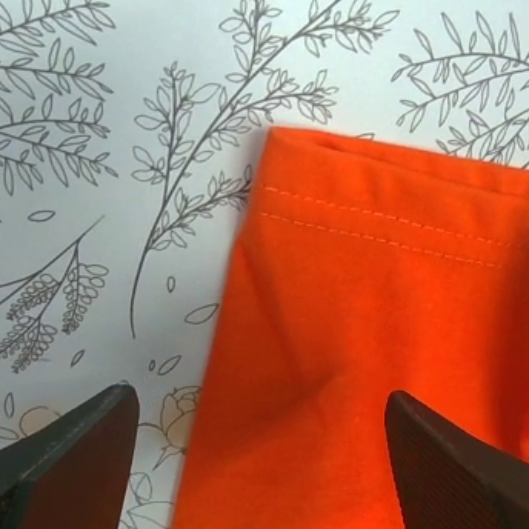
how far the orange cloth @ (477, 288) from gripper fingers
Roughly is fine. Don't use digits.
Seven centimetres
